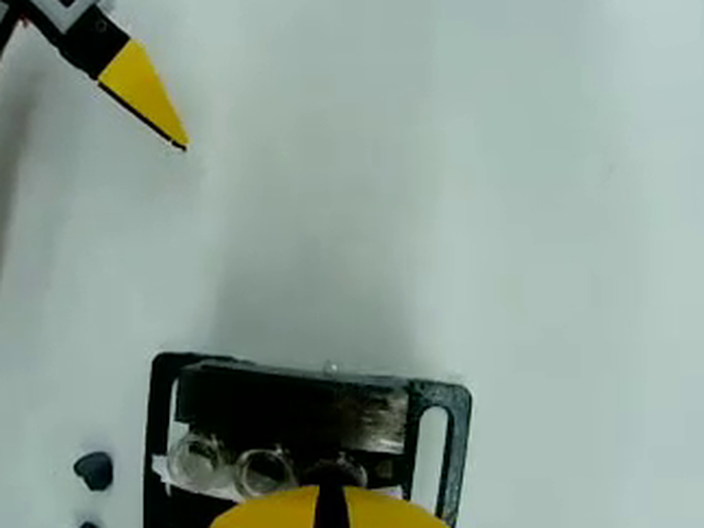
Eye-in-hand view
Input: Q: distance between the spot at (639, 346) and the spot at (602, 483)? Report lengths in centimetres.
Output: about 6.7 centimetres
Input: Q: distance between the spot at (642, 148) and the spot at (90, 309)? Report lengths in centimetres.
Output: about 29.5 centimetres
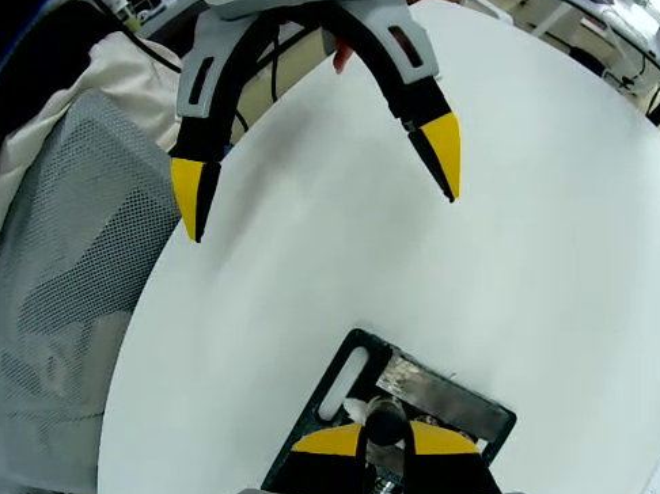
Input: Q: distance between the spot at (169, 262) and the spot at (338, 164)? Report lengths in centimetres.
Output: about 16.9 centimetres
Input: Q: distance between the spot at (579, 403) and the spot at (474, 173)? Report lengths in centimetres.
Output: about 21.3 centimetres
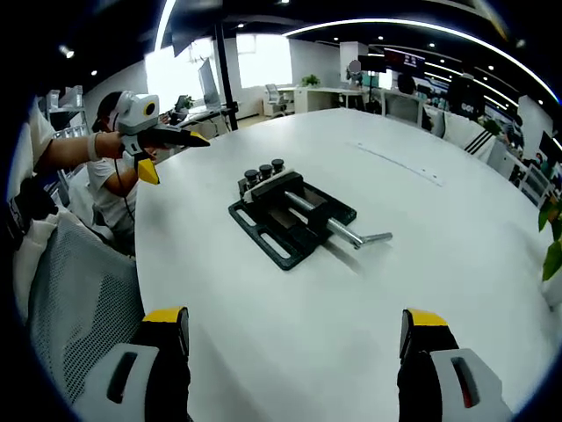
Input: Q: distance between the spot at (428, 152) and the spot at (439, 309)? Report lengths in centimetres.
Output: about 55.6 centimetres
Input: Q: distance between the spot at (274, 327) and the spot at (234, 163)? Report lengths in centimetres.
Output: about 38.3 centimetres
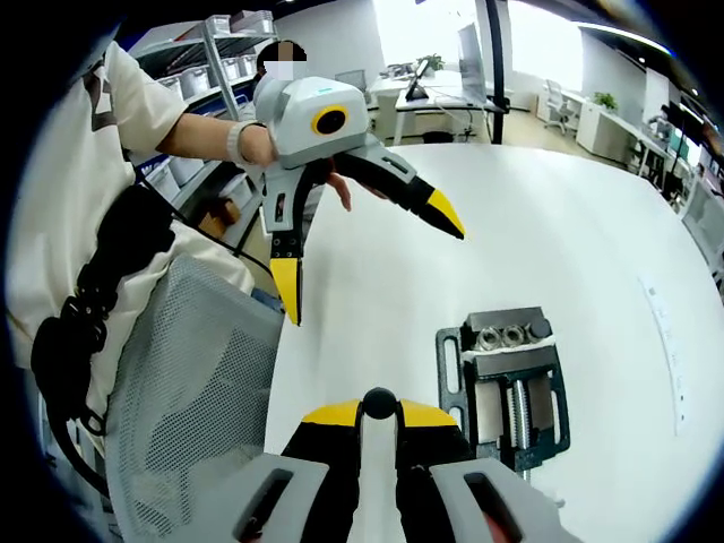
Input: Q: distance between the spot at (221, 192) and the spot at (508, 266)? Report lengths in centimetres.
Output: about 193.1 centimetres
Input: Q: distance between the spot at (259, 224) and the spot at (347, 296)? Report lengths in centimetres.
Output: about 177.8 centimetres
